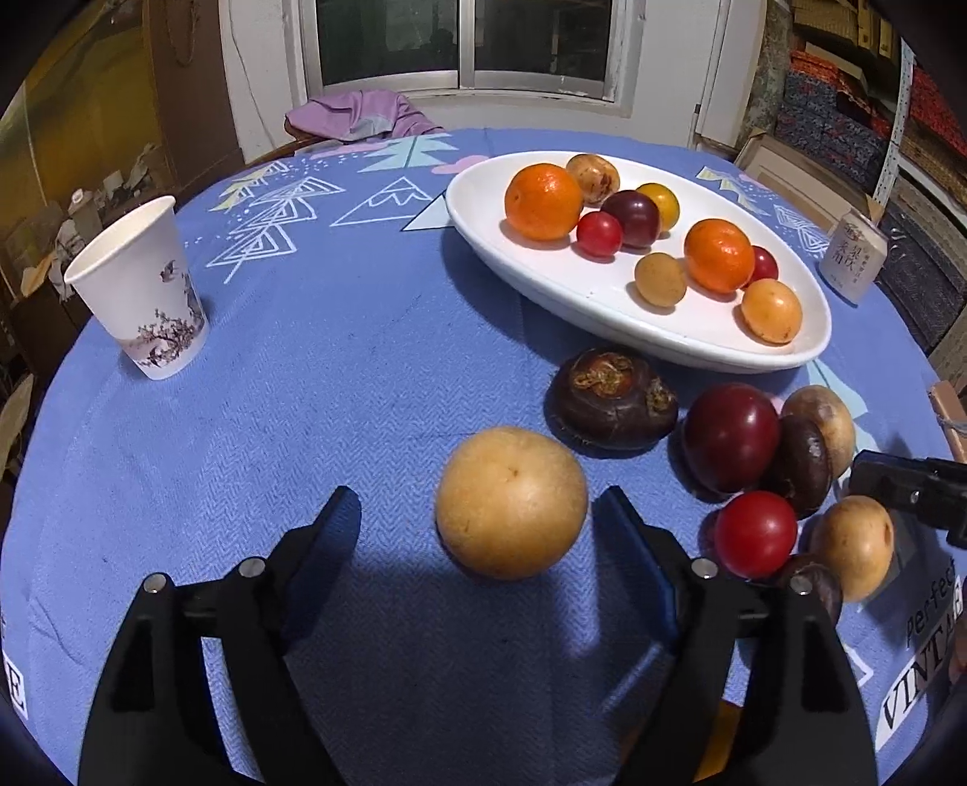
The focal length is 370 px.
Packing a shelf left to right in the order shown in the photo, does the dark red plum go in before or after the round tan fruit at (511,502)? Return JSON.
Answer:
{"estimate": "after"}
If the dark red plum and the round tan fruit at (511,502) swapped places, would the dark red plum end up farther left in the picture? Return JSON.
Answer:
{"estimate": "yes"}
